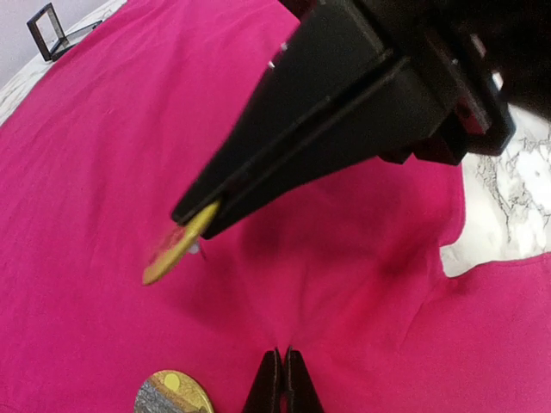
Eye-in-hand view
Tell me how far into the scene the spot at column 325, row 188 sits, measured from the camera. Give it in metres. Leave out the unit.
0.149
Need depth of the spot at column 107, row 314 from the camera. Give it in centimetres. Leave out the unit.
12.6
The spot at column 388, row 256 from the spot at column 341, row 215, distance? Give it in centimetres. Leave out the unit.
3.1
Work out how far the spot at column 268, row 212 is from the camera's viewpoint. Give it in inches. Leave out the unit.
5.7
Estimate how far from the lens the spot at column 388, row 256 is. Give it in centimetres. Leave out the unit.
13.2
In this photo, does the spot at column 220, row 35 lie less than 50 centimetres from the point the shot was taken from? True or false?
True.
